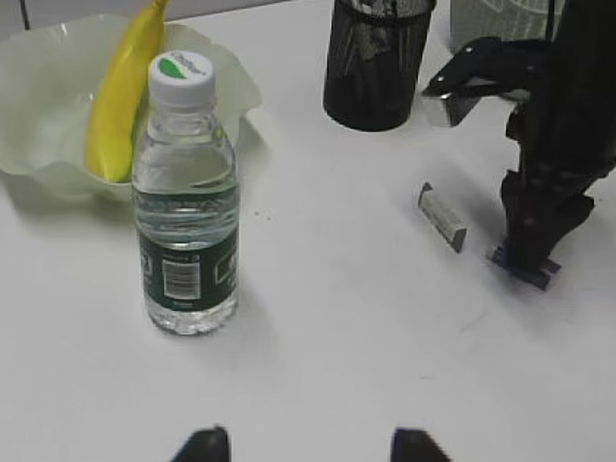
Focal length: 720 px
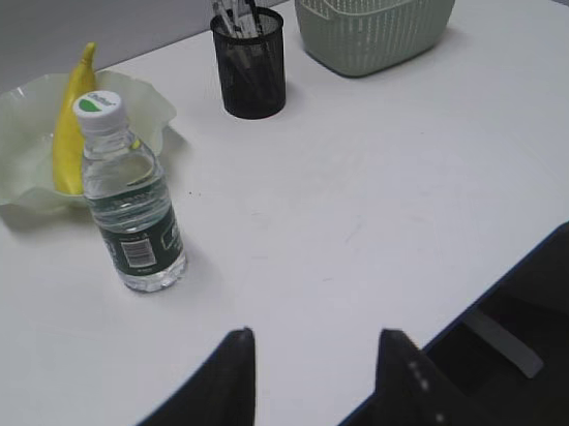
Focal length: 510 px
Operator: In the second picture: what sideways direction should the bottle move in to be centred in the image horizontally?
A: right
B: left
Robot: A
